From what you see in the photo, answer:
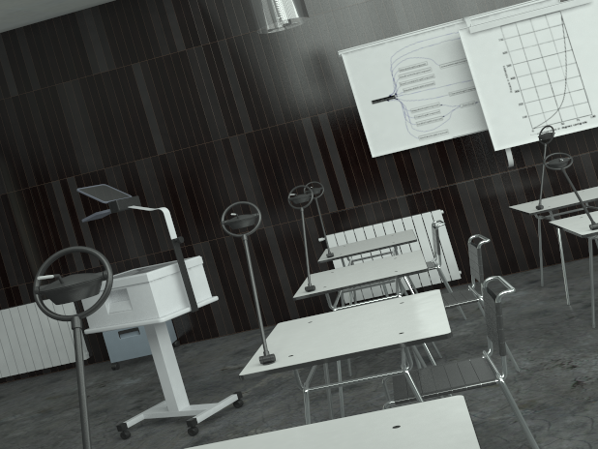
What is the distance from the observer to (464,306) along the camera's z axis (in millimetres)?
6681

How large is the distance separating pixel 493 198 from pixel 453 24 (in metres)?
1.56

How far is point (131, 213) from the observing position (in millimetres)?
7948

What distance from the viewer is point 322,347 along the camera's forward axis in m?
2.95

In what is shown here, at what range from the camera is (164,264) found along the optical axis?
5.10 m

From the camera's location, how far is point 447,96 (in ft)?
24.7

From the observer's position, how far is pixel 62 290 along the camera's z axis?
4.82 ft

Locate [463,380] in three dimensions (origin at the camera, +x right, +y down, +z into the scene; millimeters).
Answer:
(574, 546, 3084)

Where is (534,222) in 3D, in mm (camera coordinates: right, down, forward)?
(2042, -26, 7573)

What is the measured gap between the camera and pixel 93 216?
16.5ft

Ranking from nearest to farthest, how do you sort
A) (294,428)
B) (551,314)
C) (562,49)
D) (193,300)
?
(294,428) < (193,300) < (551,314) < (562,49)

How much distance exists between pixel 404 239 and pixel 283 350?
3.13 metres

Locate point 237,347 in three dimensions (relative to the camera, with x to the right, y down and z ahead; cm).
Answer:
(-51, 102, 720)

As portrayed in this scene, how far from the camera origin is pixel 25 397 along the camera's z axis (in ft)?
23.7

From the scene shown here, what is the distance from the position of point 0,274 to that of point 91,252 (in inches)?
279

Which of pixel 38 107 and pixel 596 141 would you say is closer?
pixel 596 141

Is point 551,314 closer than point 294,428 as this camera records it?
No

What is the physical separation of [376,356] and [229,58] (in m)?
3.35

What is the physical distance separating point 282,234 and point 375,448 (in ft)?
19.8

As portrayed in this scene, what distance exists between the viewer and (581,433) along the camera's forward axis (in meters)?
3.51

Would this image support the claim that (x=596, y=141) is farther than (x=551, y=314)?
Yes

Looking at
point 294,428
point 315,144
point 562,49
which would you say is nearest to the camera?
point 294,428

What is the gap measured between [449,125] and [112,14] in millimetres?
3258
